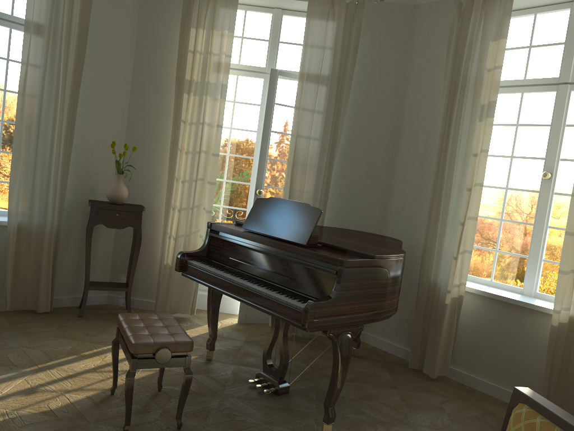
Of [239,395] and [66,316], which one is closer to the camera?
[239,395]

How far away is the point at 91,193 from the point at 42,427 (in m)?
2.74

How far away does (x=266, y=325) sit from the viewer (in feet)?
17.6

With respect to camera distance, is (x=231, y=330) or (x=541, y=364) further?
(x=231, y=330)

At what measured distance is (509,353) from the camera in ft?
13.6

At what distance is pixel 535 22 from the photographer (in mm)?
4435

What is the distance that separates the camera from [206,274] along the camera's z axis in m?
3.67

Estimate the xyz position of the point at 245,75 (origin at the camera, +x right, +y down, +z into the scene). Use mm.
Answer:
(-457, -1530, 5438)

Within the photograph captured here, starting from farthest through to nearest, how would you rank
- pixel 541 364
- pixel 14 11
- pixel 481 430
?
pixel 14 11 → pixel 541 364 → pixel 481 430

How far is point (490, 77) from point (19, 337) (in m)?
4.47

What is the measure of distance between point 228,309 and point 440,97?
10.4ft

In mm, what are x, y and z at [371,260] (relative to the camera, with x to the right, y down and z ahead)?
(533, 280, 3122)

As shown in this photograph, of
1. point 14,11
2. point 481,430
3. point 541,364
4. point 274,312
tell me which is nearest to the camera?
point 274,312

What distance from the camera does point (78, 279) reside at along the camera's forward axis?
5134 millimetres

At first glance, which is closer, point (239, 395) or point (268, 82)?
point (239, 395)

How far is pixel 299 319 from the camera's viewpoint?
293cm

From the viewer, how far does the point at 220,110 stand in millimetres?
5003

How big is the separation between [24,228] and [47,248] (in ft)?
0.87

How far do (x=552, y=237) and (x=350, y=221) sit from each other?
1.87m

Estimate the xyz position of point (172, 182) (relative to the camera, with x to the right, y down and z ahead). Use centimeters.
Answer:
(-118, -34, 513)

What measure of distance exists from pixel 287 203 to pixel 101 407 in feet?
5.95

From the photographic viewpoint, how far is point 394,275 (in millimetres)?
3340

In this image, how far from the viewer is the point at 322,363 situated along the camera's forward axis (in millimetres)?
4437
